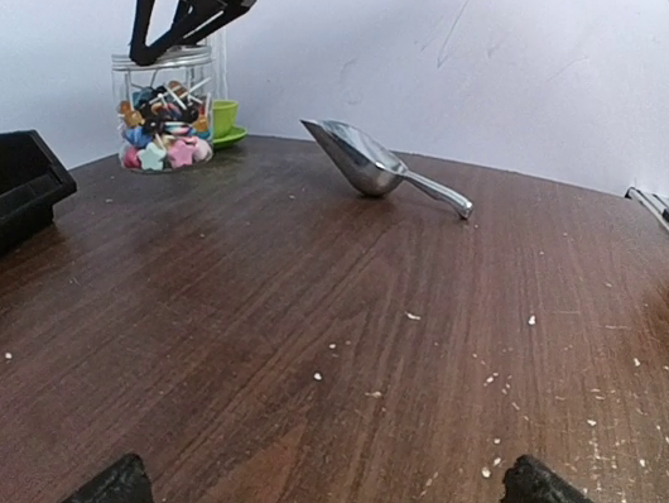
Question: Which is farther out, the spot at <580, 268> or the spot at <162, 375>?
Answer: the spot at <580, 268>

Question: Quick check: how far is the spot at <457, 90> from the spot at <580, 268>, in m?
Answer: 0.382 m

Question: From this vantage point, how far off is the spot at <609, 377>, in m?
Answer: 0.172 m

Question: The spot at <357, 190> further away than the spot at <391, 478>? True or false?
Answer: true

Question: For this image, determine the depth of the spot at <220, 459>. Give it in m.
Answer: 0.130 m

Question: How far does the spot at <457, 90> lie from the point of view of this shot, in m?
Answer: 0.571 m

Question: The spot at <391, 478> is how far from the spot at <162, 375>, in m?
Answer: 0.102 m

